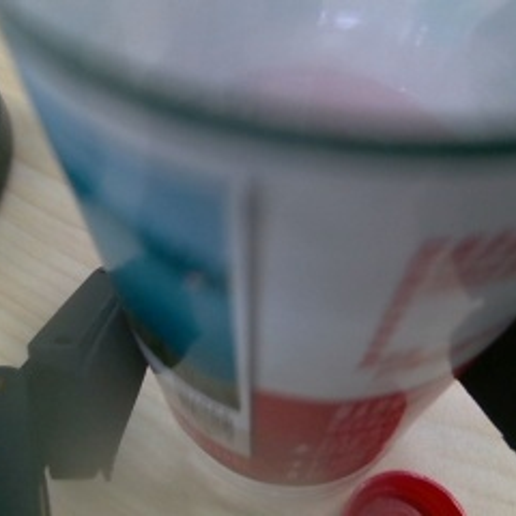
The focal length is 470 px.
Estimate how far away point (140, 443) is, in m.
0.138
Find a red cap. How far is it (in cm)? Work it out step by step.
Location: (398, 493)
Endpoints: (355, 493), (448, 493)
Size in pixels = 448 − 355 = 93 px
Actual size ≈ 2.3 cm
Depth = focal length × actual size ÷ size in pixels = 470 × 2.3 ÷ 93 = 11.6 cm
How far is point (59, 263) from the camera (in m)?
0.173
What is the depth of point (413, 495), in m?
0.124
